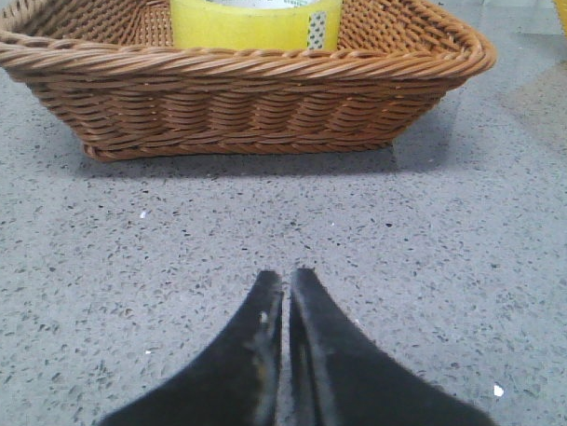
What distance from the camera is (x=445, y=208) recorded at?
22.9cm

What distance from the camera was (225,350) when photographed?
7.4cm

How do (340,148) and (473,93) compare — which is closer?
(340,148)

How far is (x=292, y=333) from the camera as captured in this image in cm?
10.2

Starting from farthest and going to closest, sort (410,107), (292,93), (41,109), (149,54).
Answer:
1. (41,109)
2. (410,107)
3. (292,93)
4. (149,54)

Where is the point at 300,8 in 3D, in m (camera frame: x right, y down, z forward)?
(0.010, -0.118, 0.261)

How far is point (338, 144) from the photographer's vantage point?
0.26 m

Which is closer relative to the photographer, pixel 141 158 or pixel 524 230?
pixel 524 230

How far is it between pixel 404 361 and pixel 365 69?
0.12 metres

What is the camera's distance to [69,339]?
157 mm

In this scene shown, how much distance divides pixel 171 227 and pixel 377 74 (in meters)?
0.11

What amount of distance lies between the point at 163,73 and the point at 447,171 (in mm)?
160

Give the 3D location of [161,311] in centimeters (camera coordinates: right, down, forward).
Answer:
(-4.4, 3.5, 16.8)

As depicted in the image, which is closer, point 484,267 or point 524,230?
point 484,267

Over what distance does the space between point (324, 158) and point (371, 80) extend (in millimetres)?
64

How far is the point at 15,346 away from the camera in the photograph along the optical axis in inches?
6.05

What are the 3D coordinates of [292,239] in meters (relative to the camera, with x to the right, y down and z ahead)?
(0.004, 0.012, 0.203)

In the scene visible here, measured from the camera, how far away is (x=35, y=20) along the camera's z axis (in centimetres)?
23.7

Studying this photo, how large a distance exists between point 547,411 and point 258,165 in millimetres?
166

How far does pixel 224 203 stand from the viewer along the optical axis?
0.22 m

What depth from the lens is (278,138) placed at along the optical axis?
24.4 centimetres

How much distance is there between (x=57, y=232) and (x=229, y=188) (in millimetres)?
79

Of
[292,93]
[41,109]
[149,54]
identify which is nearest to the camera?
[149,54]
